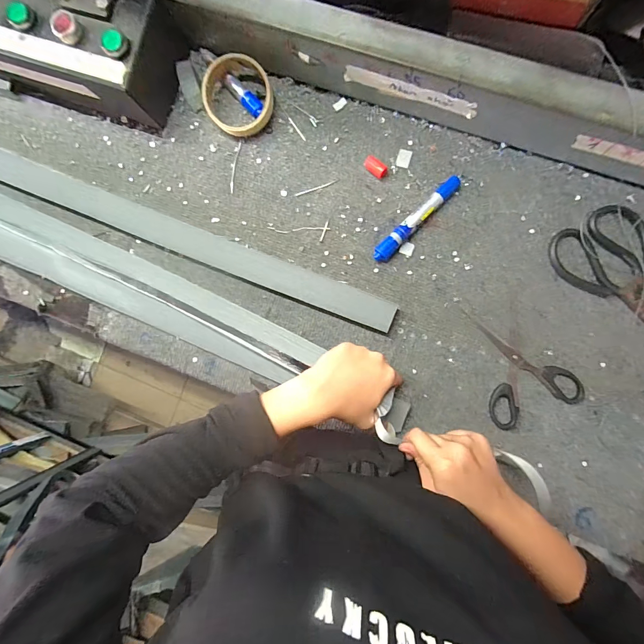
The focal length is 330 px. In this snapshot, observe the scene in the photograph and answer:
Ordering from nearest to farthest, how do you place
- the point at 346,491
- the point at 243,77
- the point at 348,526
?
1. the point at 348,526
2. the point at 346,491
3. the point at 243,77

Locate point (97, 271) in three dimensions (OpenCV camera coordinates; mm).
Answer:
(-290, -65, 431)

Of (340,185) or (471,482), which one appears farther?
(340,185)

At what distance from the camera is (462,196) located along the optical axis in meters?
0.42

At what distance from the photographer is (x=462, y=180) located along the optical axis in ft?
1.36

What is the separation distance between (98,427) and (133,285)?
1.07m

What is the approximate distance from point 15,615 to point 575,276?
0.56 meters

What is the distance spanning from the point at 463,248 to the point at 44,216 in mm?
570

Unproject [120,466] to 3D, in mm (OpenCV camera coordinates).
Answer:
(-169, 121, 279)

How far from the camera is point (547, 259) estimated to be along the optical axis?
40.3 cm

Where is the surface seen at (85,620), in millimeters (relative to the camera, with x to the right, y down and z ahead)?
(-132, 167, 186)

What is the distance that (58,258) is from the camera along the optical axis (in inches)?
17.10

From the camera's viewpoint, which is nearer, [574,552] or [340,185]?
[574,552]

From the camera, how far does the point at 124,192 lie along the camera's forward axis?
46.3 cm

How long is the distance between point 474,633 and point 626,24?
557 millimetres

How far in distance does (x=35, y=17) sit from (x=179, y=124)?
17.2 cm

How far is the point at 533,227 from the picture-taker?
40.4 cm

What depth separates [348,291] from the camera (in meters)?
0.43

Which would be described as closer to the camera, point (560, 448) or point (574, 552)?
point (574, 552)

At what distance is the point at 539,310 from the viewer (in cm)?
40.9

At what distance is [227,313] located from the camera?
405 millimetres

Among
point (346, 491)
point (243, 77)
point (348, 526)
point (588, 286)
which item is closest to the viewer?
point (348, 526)

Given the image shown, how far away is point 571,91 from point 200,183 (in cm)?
43.1
